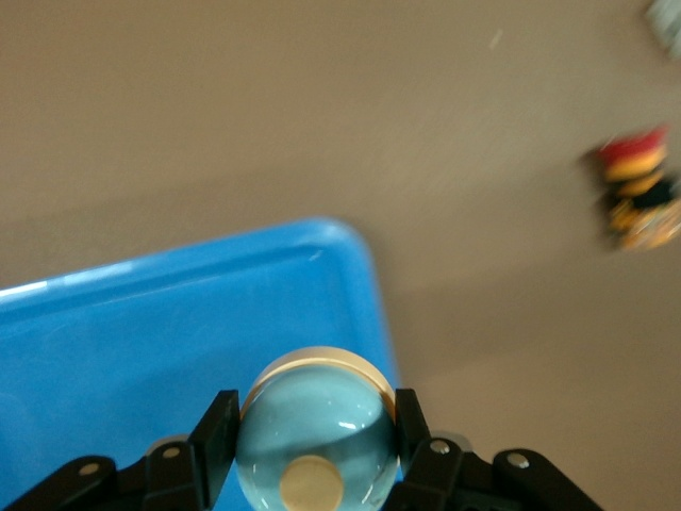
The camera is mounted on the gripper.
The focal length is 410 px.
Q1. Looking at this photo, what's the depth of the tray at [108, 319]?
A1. Around 28.3 centimeters.

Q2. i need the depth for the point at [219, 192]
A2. I'd estimate 28.8 centimeters.

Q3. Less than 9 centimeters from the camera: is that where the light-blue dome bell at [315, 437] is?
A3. nope

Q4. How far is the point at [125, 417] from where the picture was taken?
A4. Estimated at 29.0 centimeters.

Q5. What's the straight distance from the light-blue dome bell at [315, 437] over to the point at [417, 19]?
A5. Looks like 28.7 centimeters.

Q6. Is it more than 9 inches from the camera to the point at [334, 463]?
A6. nope

